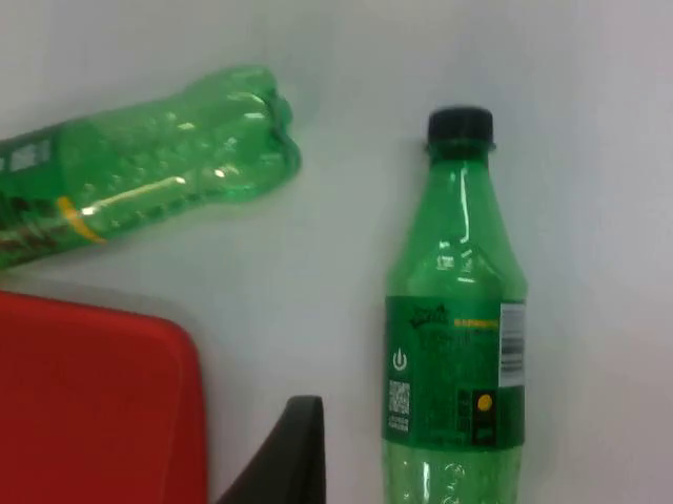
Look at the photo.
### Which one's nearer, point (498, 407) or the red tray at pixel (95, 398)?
Point (498, 407)

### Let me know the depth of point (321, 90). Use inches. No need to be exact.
13 in

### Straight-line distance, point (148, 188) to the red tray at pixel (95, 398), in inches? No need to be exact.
5 in

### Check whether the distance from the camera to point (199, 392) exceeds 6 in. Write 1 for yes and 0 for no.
1

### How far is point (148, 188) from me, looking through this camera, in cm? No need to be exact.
29 cm

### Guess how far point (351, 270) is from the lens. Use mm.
322 mm

